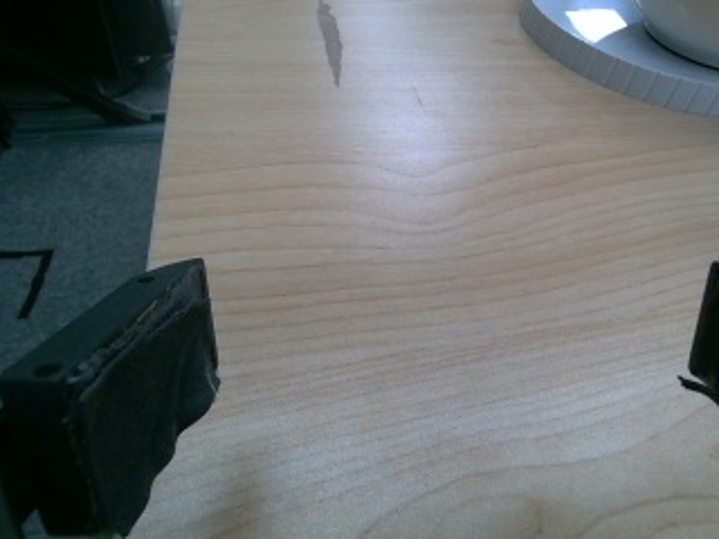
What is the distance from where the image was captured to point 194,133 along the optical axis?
0.638 ft

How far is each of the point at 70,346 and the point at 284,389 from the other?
0.221 ft

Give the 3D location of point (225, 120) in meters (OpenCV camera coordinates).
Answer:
(-0.053, -0.060, 0.201)

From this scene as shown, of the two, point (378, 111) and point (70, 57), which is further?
point (70, 57)

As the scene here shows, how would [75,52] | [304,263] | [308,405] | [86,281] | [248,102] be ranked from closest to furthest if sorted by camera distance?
1. [308,405]
2. [304,263]
3. [248,102]
4. [86,281]
5. [75,52]

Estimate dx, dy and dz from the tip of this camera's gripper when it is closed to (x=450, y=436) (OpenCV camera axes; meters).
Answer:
(0.003, 0.034, 0.007)

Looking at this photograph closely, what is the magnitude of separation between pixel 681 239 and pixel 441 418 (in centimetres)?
11.8

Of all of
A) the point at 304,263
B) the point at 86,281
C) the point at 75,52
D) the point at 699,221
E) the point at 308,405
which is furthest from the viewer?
the point at 75,52

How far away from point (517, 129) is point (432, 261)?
3.56 inches

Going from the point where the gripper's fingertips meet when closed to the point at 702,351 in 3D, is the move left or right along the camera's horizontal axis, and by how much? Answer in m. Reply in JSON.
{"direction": "right", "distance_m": 0.041}

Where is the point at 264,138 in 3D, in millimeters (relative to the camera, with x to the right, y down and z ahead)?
(-37, -51, 195)

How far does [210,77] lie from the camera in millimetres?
221

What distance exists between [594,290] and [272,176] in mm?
118

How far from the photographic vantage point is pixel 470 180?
18.4 cm

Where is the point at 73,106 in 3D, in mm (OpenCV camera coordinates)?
(-759, -434, 1364)

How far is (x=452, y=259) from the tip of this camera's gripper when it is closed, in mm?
48

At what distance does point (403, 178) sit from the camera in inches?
7.19

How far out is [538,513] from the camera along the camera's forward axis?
108 millimetres

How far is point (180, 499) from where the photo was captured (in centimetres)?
10.9

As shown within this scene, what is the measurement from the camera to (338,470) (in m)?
0.114

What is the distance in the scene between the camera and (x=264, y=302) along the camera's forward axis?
144 mm

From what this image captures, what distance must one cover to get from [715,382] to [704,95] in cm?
20.1

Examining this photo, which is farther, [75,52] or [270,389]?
[75,52]

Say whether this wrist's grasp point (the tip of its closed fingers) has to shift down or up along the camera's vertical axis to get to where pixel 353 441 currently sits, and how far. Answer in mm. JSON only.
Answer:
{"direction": "down", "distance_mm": 34}

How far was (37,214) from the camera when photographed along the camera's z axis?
43.48 inches

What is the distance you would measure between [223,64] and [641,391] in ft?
0.707

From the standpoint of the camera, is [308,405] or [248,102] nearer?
[308,405]
